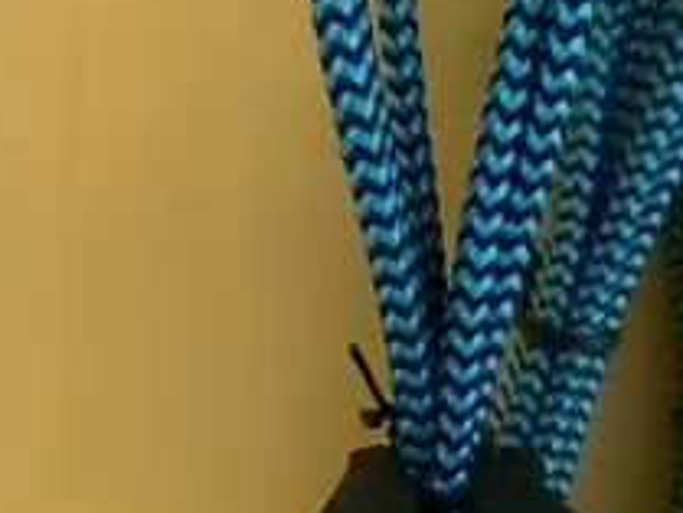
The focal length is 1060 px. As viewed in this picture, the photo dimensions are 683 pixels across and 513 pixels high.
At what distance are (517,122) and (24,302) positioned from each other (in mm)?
72

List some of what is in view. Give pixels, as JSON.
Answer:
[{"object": "teal cable", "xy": [511, 148]}]

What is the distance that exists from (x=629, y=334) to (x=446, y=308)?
0.147 feet

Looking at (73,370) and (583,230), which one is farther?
(73,370)

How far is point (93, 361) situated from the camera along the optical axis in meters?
0.135

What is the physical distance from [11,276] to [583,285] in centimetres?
7.0

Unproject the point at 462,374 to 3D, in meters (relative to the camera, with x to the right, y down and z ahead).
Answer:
(0.011, 0.011, 0.094)

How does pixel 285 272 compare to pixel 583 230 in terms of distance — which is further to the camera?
pixel 285 272

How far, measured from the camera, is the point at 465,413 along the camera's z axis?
0.308 ft

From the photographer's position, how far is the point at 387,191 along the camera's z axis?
95mm

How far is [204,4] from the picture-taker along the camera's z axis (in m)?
0.131

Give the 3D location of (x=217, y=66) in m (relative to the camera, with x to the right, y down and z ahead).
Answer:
(-0.015, -0.023, 0.132)

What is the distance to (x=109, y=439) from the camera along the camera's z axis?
0.448ft

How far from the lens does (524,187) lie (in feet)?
0.300

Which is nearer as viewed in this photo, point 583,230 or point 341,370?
point 583,230

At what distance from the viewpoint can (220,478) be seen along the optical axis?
0.454 feet

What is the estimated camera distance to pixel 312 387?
138 mm
